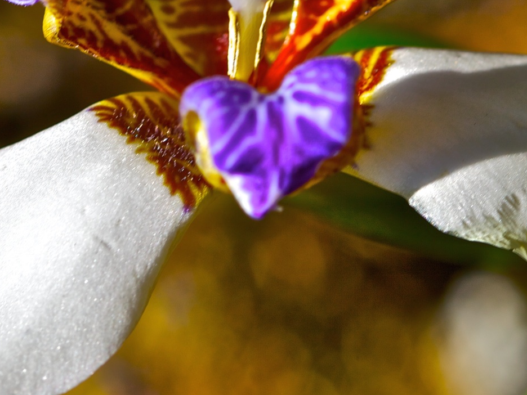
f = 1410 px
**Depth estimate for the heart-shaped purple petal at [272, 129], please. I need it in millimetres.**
103

